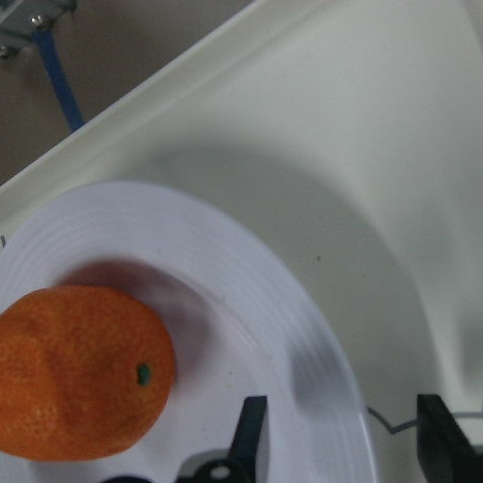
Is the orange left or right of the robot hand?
I'd say left.

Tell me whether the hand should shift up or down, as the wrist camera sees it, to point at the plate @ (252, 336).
Up, toward the plate.

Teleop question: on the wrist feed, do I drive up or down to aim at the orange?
It has to go up to point at the orange.

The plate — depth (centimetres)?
20.0 centimeters or so.

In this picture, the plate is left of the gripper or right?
Left!

